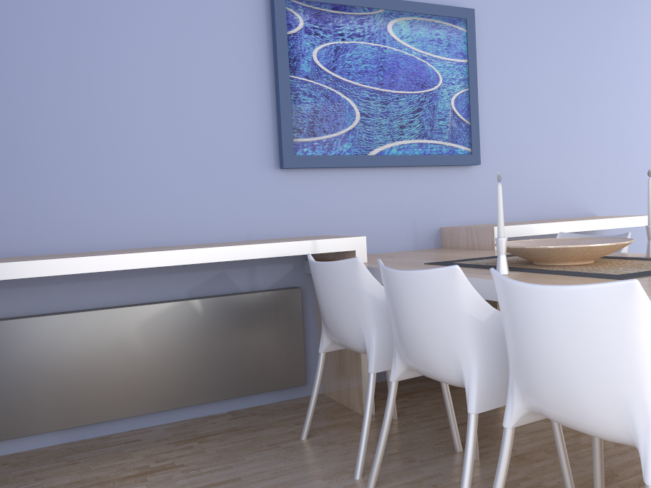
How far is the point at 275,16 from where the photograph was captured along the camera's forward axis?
3.14 metres

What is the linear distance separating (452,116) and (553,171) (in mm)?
903

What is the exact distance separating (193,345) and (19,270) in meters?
0.91

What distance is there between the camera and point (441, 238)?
370cm

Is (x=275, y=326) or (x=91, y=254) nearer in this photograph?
(x=91, y=254)

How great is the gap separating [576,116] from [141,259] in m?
3.03

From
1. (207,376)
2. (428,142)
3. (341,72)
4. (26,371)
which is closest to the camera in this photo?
(26,371)

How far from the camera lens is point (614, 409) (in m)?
1.35

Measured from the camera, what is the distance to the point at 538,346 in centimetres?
146

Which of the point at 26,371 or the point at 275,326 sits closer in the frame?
the point at 26,371

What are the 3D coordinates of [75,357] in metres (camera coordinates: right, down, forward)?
(-1.08, 0.49, 2.76)

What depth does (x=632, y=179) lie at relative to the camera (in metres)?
4.40

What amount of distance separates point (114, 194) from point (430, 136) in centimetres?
173

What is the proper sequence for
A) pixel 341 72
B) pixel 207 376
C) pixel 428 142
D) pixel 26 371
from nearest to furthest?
pixel 26 371
pixel 207 376
pixel 341 72
pixel 428 142

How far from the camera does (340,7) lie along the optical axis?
3.31 m

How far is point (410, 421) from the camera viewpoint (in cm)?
286

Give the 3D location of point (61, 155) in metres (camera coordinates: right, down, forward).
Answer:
(-1.16, -0.39, 2.80)

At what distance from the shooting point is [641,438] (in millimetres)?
1310

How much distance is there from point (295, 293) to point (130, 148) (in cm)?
105

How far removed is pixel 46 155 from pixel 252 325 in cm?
121

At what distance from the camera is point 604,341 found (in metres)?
1.32

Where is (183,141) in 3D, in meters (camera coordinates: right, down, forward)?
(-0.68, -0.49, 3.03)

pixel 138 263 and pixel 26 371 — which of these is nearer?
pixel 138 263
